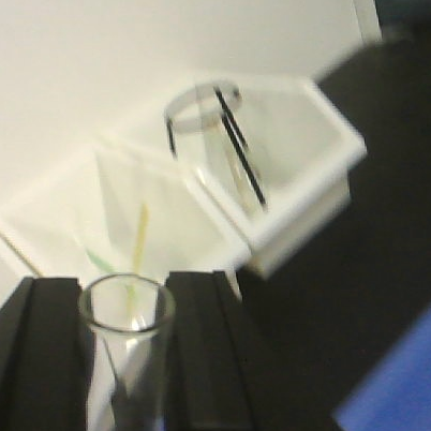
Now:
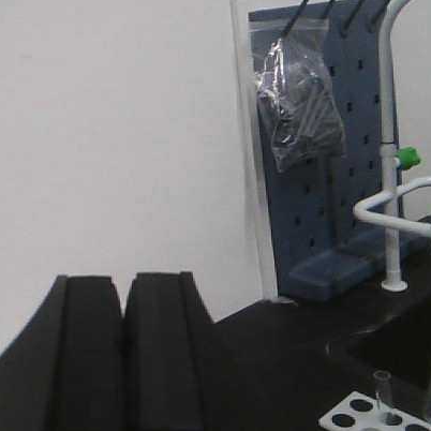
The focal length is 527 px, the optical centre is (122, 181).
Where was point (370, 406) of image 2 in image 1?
out of view
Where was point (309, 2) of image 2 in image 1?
out of view
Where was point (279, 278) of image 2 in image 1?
[378, 2]
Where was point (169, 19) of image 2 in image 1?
out of view
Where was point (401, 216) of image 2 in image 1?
out of view
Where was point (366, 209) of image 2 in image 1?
out of view
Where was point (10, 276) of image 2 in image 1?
[36, 64]
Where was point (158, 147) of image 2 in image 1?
out of view
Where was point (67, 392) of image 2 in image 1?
on the gripper
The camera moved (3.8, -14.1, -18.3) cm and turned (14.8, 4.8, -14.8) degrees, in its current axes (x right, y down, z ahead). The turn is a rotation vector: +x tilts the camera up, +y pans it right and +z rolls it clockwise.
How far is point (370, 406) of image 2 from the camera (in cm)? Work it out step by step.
In image 1: out of view, so can't triangulate
Depth: about 57.9 cm
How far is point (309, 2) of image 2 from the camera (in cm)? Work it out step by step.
In image 1: out of view, so can't triangulate
Depth: about 101.8 cm
